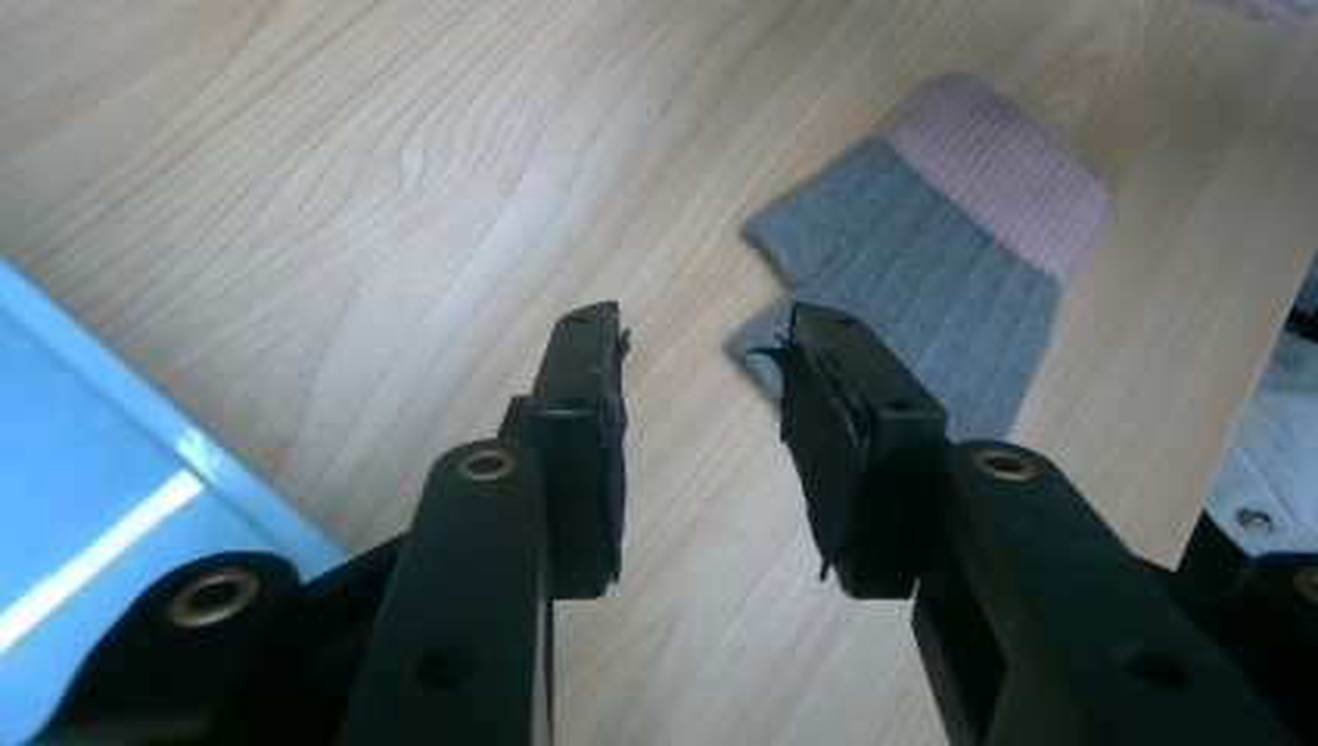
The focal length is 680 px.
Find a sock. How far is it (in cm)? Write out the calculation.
Location: (930, 237)
Edges: (780, 196), (1051, 314)
Apparent span = sqrt((1051 - 780)^2 + (314 - 196)^2) = 296 px
Physical span: about 10.2 cm
Distance from the camera = focal length * physical span / apparent span = 680 * 10.2 / 296 = 23.4 cm
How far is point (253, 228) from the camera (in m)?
0.202
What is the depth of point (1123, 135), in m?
0.280
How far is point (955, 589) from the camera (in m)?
0.074
